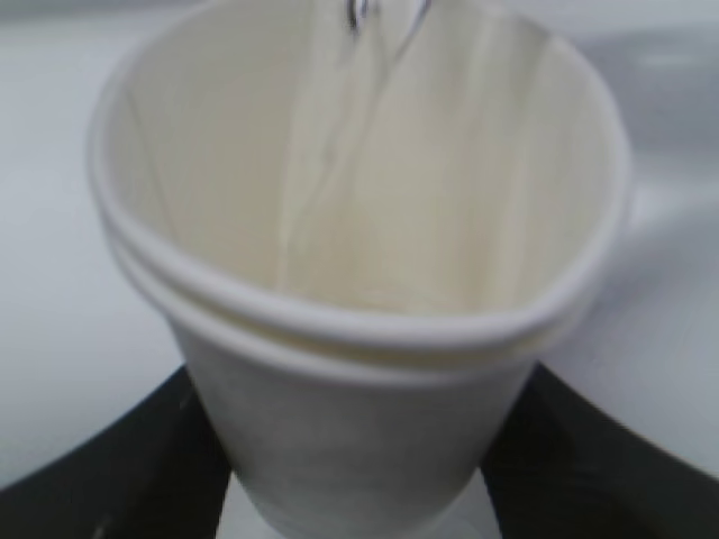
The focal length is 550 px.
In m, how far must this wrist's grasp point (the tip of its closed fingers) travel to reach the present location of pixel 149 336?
0.097

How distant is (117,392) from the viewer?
6.81 inches

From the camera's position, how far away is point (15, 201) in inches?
9.30

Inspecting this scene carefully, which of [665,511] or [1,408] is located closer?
[665,511]

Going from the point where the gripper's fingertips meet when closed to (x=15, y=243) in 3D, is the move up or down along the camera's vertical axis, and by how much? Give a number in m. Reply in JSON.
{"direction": "up", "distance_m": 0.028}

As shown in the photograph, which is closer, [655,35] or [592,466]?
[592,466]

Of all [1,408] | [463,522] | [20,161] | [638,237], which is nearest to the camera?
[463,522]

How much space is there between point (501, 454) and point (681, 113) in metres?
0.241

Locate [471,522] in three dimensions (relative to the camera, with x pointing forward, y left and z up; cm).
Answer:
(14.2, -2.8, -7.0)

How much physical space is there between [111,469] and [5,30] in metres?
0.380

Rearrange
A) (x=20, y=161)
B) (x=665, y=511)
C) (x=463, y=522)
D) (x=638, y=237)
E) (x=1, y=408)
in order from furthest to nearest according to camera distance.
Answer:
(x=20, y=161)
(x=638, y=237)
(x=1, y=408)
(x=463, y=522)
(x=665, y=511)

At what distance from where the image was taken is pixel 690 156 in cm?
24.9

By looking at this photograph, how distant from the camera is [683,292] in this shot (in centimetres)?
19.6

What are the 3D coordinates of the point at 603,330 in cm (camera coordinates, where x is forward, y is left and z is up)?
(18.6, -8.1, -2.7)

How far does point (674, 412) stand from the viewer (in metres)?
0.165

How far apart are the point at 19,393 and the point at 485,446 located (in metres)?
0.146

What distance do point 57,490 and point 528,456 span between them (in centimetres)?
6.5

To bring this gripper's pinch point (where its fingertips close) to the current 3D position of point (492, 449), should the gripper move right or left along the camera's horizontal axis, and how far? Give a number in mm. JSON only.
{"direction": "right", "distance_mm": 26}

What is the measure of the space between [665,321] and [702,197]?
0.074 metres

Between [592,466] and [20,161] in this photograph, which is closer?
[592,466]

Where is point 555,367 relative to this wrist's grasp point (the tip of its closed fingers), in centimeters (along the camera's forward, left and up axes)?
(5.4, -6.2, -1.2)

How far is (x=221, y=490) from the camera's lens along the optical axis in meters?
0.102

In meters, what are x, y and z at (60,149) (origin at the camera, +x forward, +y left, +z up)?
(0.261, 0.142, 0.047)

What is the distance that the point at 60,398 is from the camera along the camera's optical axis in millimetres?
172

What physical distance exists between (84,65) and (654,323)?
1.036 feet

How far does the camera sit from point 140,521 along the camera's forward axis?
0.064 m

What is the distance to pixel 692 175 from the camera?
0.788 feet
